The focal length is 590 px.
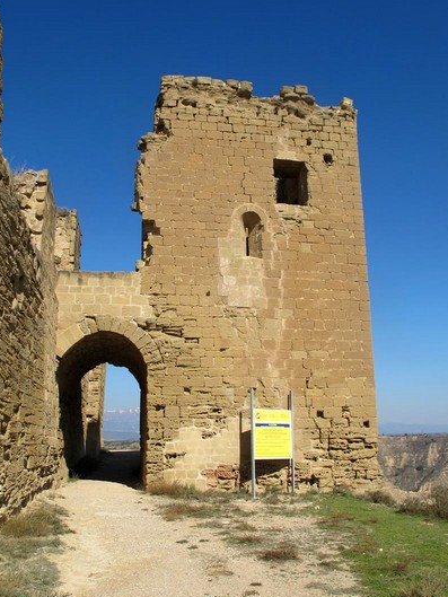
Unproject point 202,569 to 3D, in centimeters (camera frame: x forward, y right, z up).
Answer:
(646, -23, -292)

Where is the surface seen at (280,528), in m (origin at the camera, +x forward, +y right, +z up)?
(8.63, 0.82, -3.32)

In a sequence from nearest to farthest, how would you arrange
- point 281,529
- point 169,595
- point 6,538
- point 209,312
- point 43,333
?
point 169,595 < point 6,538 < point 281,529 < point 43,333 < point 209,312

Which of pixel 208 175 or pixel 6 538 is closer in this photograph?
pixel 6 538

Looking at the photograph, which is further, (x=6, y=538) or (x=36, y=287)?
(x=36, y=287)

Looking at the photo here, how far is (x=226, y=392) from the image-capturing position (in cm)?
1216

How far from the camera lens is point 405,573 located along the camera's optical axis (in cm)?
611

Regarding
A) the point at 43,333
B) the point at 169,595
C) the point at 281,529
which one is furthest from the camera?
the point at 43,333

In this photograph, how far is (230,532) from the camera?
27.2 feet

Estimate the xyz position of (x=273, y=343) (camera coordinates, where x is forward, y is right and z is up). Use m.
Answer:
(12.54, 1.05, -0.95)

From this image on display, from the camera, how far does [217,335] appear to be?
12.3 metres

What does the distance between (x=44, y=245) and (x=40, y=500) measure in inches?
170

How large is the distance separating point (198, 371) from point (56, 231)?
21.7ft

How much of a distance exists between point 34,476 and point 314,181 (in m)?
8.64

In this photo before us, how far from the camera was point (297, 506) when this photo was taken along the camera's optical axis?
1054cm

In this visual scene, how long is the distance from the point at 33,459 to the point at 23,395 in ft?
4.62

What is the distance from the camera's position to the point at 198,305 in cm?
1241

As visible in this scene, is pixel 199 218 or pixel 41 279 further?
pixel 199 218

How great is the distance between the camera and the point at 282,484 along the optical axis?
12025 mm

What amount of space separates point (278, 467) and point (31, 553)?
6520mm

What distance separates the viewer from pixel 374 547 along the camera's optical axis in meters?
7.29

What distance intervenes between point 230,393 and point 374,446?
10.9 feet

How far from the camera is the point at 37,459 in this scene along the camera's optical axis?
377 inches
